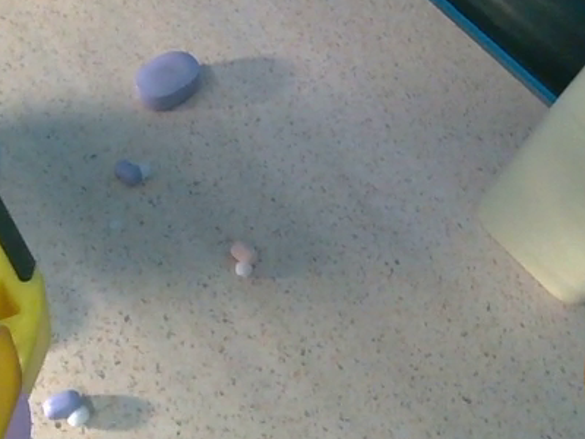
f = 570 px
Which direction, left or right, aligns the end effector with the lilac case at [170, 78]?
left

How far does the hand have to reach forward to get level with the lilac case at [170, 78]?
15.4 inches

